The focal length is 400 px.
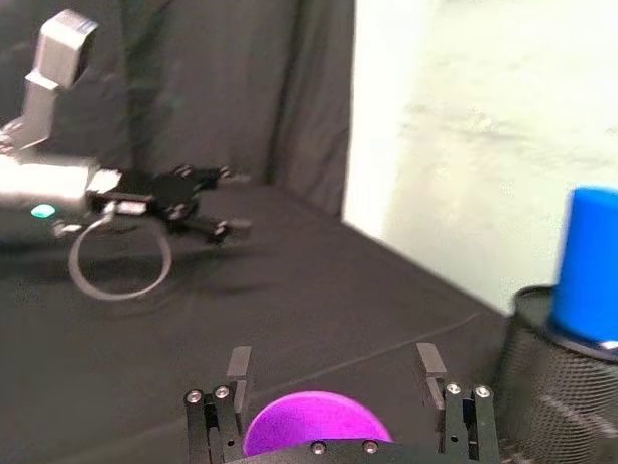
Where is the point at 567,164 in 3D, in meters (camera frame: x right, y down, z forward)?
(0.407, -0.106, 0.625)

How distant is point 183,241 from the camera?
21.97 inches

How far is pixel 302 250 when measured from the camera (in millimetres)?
570

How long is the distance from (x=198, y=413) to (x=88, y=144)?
0.719 meters

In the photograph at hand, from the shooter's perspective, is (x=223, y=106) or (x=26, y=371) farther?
(x=223, y=106)

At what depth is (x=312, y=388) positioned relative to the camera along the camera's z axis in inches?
12.31

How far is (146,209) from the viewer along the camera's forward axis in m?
0.368

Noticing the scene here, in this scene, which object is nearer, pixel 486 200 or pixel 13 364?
pixel 13 364

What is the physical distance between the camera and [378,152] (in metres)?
1.044

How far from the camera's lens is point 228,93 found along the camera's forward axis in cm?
80.3

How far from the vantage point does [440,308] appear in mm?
446

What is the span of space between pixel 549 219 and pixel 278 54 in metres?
0.603

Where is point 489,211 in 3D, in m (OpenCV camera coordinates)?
(0.346, -0.040, 0.762)

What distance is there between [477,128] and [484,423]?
29.12 inches

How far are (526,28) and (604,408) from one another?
2.128 feet

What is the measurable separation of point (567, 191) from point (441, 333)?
39.7cm

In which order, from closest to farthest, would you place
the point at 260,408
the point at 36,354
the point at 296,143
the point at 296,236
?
the point at 260,408 < the point at 36,354 < the point at 296,236 < the point at 296,143

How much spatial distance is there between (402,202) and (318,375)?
0.721 m

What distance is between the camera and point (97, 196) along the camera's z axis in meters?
0.357

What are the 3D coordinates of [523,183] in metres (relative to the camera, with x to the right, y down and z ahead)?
(0.375, -0.086, 0.693)

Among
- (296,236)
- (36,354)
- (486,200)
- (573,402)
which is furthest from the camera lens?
(486,200)

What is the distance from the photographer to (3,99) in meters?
0.628

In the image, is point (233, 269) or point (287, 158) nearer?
point (233, 269)
